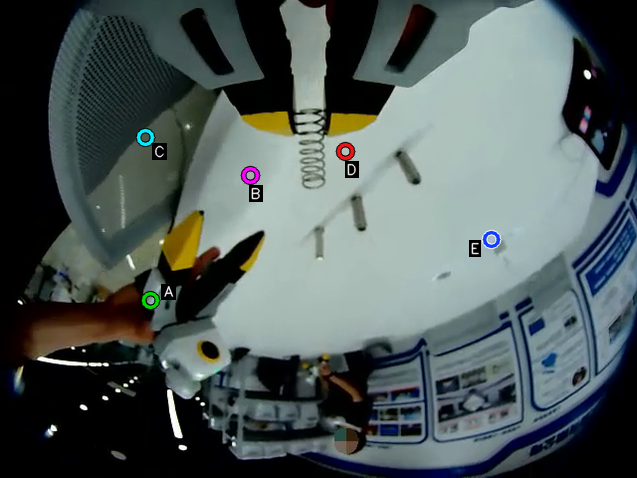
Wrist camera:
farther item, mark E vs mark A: mark E
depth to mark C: 19 cm
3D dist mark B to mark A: 19 cm
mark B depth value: 26 cm
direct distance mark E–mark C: 67 cm
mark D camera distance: 24 cm
